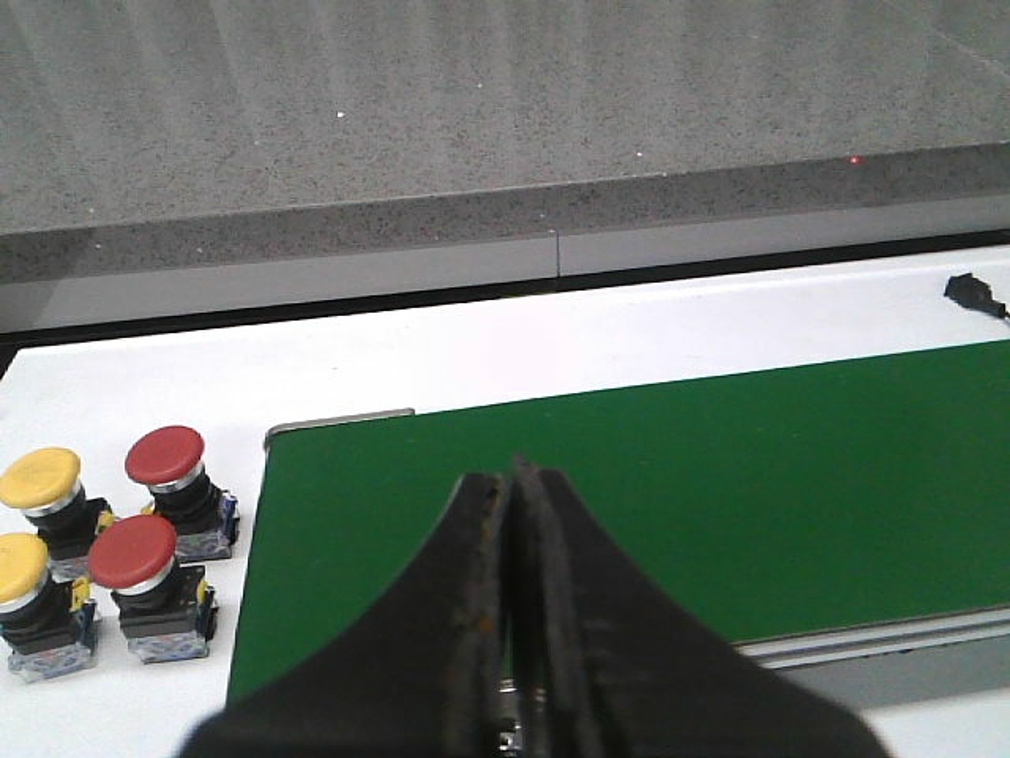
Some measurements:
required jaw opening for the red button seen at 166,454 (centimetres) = 4
